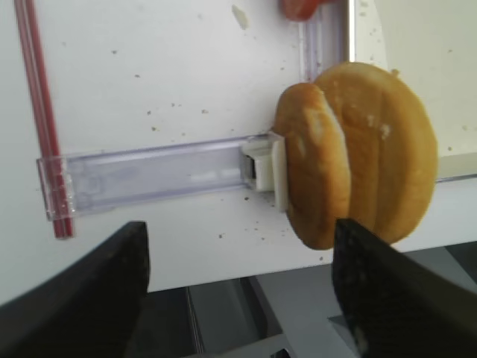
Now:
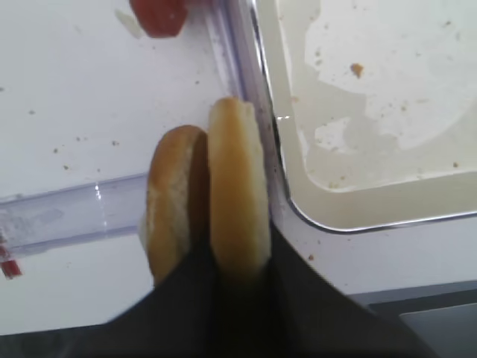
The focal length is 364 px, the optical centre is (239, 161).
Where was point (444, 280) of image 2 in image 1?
[435, 245]
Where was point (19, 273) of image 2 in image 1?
[72, 234]
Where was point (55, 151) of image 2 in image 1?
[148, 113]
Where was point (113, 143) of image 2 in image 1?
[203, 111]
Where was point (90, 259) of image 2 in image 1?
[153, 219]
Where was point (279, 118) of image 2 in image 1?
hidden
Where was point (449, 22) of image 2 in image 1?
[452, 51]
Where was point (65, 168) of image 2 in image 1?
[153, 129]
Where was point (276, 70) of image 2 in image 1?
hidden
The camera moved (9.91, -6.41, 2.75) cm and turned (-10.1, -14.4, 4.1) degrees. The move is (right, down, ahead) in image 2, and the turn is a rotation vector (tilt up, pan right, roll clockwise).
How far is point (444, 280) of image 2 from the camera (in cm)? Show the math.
Match in image 1: (435, 245)
Lens distortion: small
Corrected for the turn = (435, 245) rotated by (10.1, 14.4, -4.1) degrees = (572, 169)
Parallax in x = 572 − 444 = 128 px
Pixels from centre = 572 − 239 = 333 px
Depth = (focal length × move right − pixels from centre × move ahead) / parallax = (364 × 9.91 − 333 × 2.75) / 128 = (3607.24 − 915.75) / 128 = 2691.49 / 128 = 21.0 cm
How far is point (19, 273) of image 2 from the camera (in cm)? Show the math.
Match in image 1: (72, 234)
Lens distortion: small
Corrected for the turn = (72, 234) rotated by (10.1, 14.4, -4.1) degrees = (178, 173)
Parallax in x = 178 − 19 = 159 px
Pixels from centre = 178 − 239 = -61 px
Depth = (focal length × move right − pixels from centre × move ahead) / parallax = (364 × 9.91 − (-61) × 2.75) / 159 = (3607.24 − (-167.75)) / 159 = 3774.99 / 159 = 23.7 cm
